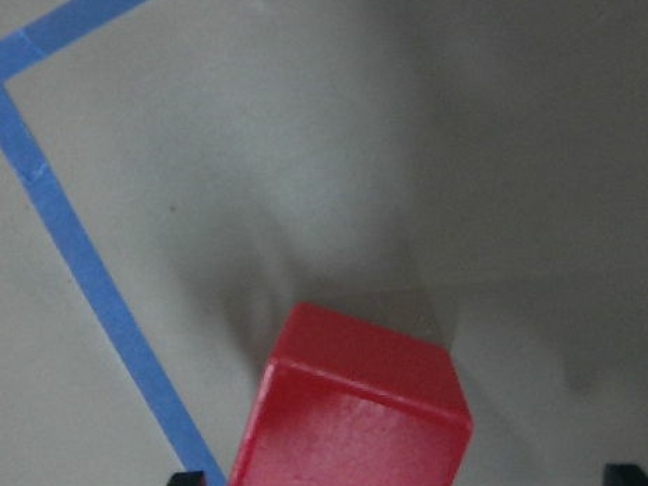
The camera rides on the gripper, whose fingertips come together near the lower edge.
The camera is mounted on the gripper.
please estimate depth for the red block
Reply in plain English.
Roughly 147 millimeters from the viewpoint.
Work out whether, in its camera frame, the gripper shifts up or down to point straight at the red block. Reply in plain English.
Up.
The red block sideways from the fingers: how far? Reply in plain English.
Close to 11 millimeters left.
